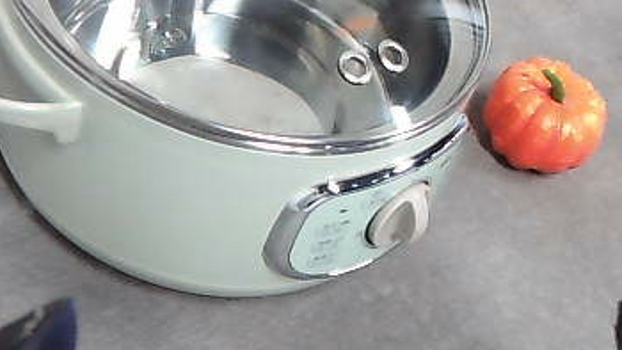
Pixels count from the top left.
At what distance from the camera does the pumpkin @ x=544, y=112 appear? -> around 52.7cm
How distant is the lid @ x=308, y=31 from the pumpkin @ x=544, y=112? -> around 16.3cm
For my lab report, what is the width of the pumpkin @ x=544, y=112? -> around 8.1cm
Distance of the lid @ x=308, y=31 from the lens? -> around 51.4cm
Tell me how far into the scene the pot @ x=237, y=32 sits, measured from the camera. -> around 52.1cm
